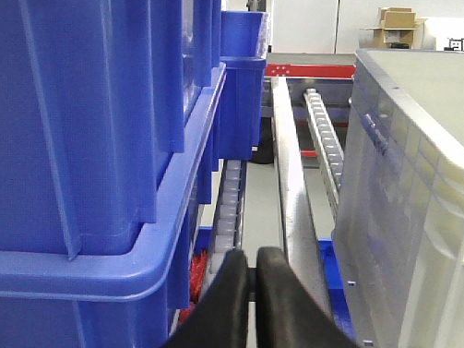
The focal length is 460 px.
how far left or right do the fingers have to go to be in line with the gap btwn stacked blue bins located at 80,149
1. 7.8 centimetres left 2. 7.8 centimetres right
1
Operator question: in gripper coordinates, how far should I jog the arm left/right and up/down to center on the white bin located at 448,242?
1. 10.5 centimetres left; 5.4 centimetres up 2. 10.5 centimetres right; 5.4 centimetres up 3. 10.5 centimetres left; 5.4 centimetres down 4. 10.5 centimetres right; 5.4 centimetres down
4
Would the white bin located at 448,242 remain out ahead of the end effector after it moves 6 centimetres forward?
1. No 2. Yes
2
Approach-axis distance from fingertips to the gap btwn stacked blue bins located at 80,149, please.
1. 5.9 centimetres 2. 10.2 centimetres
2
